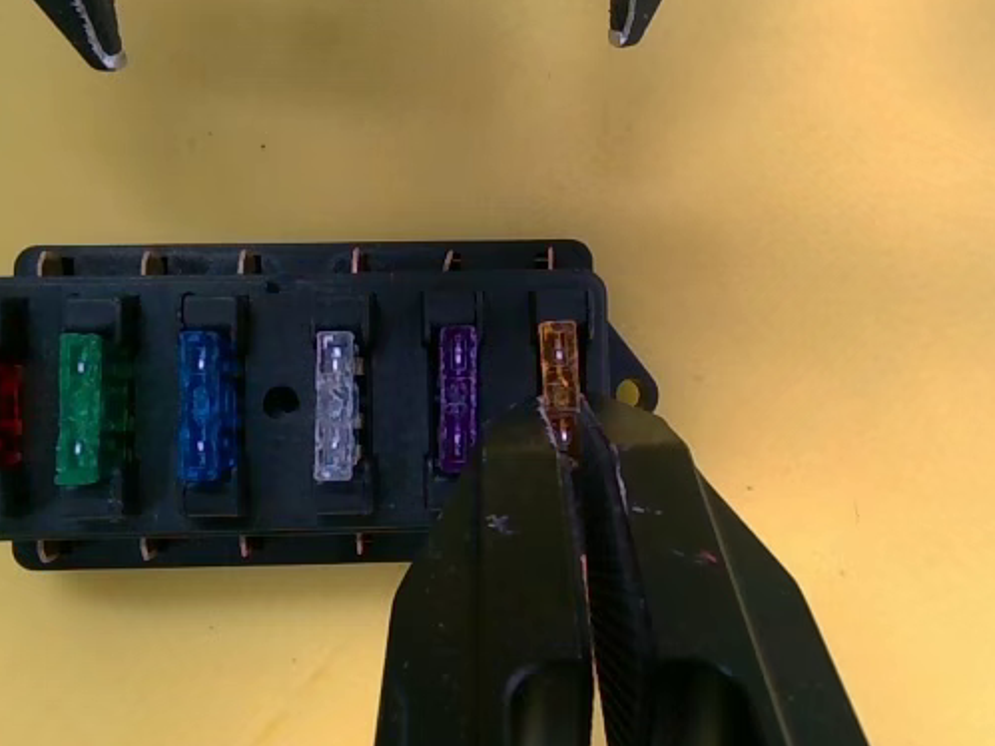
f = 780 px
Give an estimate of the overall length of the green fuse at (96, 415). 0.018 metres
